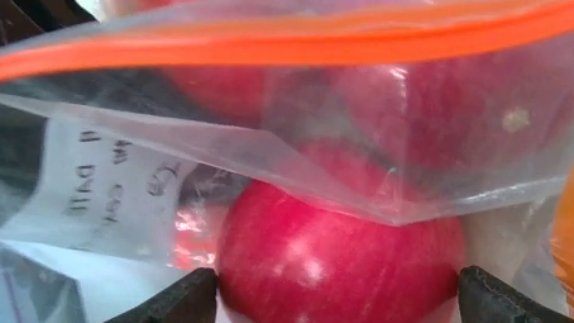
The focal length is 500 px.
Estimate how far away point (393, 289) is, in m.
0.132
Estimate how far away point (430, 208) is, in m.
0.140
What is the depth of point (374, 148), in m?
0.134
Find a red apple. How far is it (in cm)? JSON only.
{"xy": [341, 299], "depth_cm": 13.0}
